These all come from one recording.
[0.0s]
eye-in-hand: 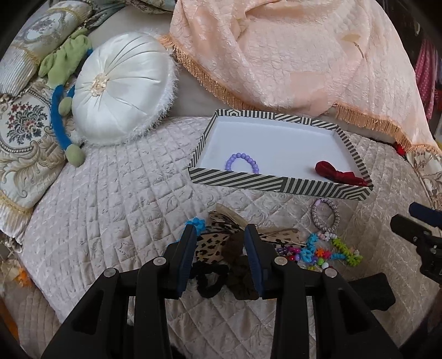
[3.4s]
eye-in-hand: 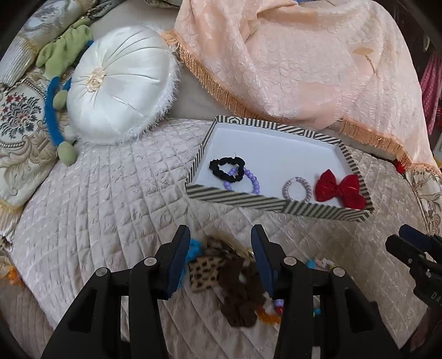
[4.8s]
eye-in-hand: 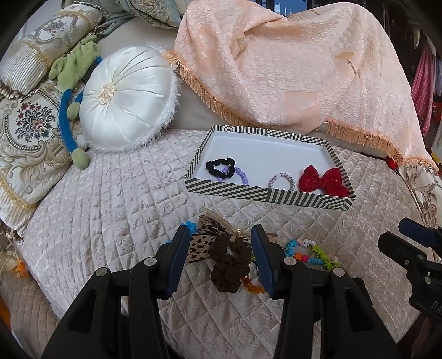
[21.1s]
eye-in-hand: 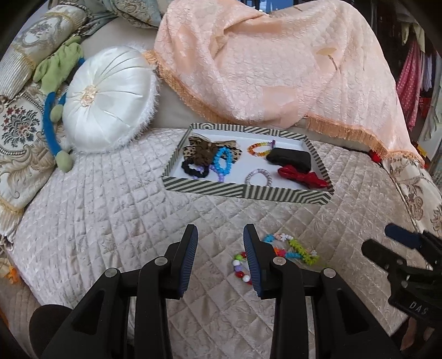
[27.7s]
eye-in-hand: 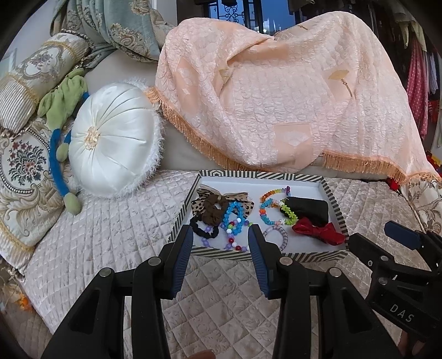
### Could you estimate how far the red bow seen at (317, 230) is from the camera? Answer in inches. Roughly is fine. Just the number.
11

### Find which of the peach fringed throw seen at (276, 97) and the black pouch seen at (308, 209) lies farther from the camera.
peach fringed throw

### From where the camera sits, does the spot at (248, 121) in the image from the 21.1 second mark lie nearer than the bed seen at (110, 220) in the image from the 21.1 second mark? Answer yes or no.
No.

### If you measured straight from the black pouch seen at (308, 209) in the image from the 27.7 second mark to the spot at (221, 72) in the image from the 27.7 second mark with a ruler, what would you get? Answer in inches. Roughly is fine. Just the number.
15

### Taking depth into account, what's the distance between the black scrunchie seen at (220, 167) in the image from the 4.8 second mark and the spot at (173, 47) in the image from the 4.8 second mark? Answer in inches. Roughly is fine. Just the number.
17

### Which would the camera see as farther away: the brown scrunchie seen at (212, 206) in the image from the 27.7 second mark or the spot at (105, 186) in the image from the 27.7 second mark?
spot at (105, 186) in the image from the 27.7 second mark

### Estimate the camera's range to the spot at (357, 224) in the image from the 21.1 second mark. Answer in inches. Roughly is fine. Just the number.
10

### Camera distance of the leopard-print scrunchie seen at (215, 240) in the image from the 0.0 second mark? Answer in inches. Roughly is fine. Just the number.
8

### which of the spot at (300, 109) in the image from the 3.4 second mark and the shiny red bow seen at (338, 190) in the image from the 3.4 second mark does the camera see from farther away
spot at (300, 109) in the image from the 3.4 second mark

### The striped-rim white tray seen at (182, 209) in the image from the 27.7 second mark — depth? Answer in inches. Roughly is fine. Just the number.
13

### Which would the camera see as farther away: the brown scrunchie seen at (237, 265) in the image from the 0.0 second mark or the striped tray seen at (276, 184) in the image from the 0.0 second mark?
striped tray

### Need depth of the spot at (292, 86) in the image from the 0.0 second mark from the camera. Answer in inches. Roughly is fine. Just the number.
14

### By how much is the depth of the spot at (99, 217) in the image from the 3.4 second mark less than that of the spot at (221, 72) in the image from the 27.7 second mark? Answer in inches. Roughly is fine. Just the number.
5

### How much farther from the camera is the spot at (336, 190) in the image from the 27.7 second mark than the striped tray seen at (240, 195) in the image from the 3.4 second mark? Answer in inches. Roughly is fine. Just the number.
6

